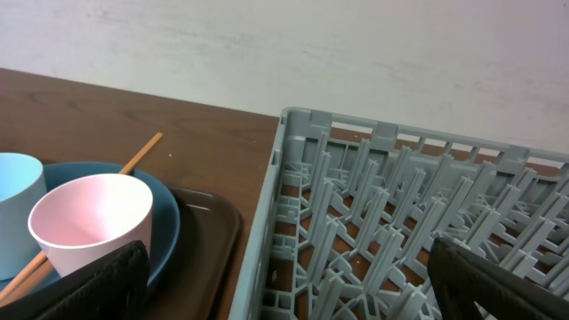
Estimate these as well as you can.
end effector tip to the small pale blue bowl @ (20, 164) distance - 260 mm
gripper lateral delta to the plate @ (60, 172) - left by 227 mm
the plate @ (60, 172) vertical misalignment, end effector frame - down by 63 mm
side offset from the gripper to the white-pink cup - left by 158 mm
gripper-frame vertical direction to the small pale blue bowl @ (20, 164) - down
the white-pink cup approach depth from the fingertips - 123 mm
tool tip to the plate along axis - 185 mm
